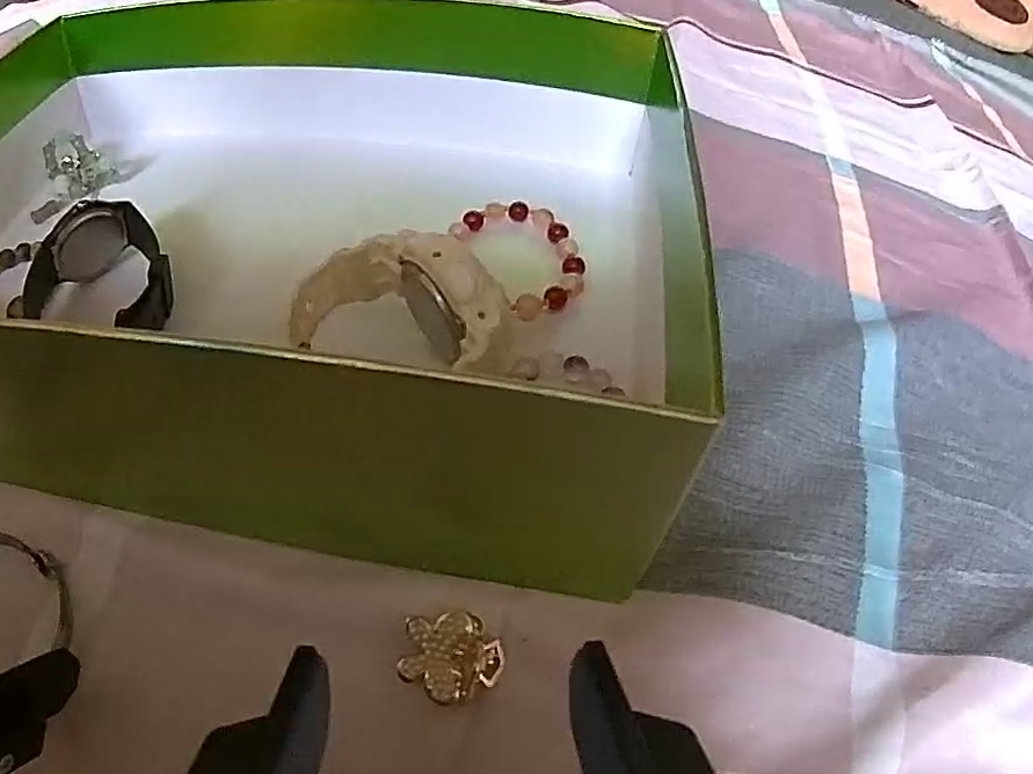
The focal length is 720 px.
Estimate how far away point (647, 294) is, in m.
0.221
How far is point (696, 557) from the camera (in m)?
0.181
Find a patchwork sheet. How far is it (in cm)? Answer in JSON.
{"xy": [1028, 443], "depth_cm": 20.9}
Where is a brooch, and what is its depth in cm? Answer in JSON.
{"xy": [455, 657], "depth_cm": 15.9}
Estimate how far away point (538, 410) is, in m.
0.121
